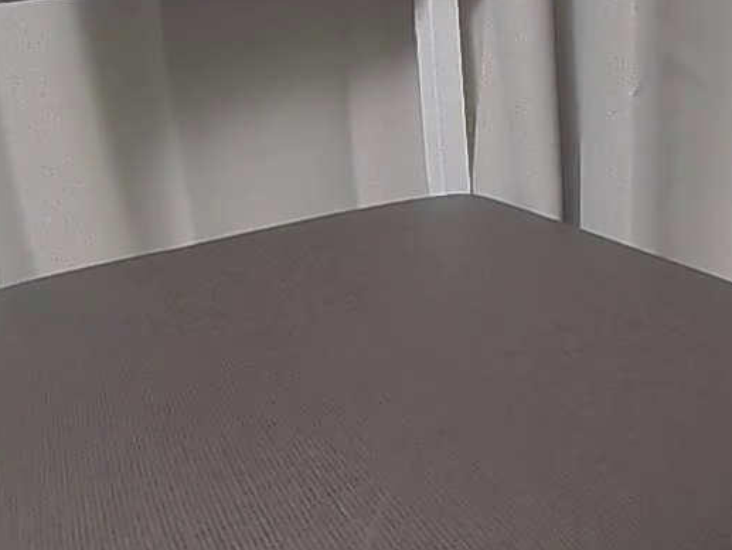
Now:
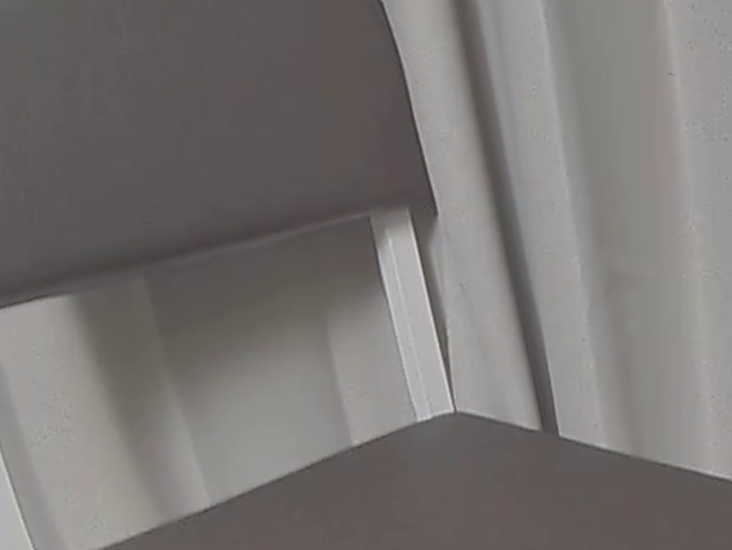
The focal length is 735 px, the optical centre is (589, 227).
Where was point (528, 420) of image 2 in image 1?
[549, 208]
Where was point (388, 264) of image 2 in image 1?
[424, 26]
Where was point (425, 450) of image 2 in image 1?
[433, 225]
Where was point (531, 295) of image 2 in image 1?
[575, 74]
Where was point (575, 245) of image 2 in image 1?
[633, 17]
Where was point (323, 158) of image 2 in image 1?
out of view
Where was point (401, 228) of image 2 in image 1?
out of view
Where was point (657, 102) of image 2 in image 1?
out of view
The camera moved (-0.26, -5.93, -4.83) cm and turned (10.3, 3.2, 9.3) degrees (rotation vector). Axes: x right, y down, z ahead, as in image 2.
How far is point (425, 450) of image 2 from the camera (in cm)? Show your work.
Match in image 1: (433, 225)
Lens distortion: too large to triangulate
Estimated depth ≈ 51.3 cm
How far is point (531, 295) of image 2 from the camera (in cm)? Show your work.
Match in image 1: (575, 74)
Lens distortion: small
Without the rotation = (575, 74) rotated by (-10.3, -3.2, -9.3) degrees = (521, 215)
Shift in y = 215 - 295 = -80 px
Pixels from centre = 215 - 227 = -12 px
Depth = (focal length · move down - pixels from centre · move ahead) / shift = (735 · (-5.93) - (-12) · (-4.83)) / (-80) = (-4358.55 - 57.96) / (-80) = -4416.51 / (-80) = 55.2 cm
